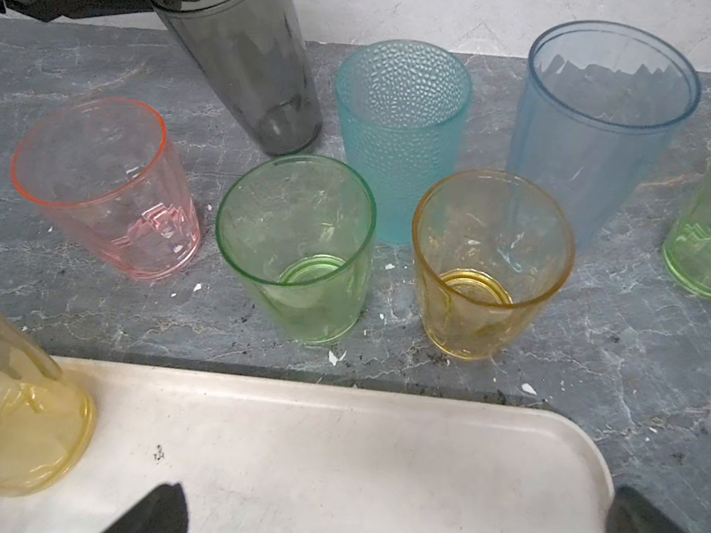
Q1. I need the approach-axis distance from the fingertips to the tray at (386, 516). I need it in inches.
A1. About 3.4 in, forward only.

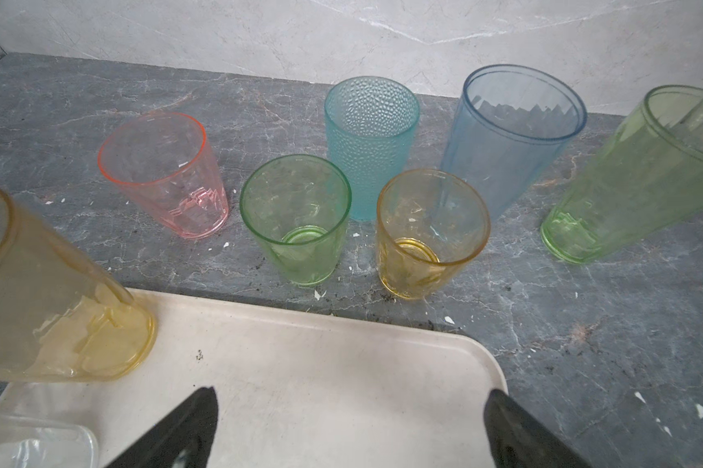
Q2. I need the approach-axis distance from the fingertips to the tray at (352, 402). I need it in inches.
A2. About 3.2 in, forward only.

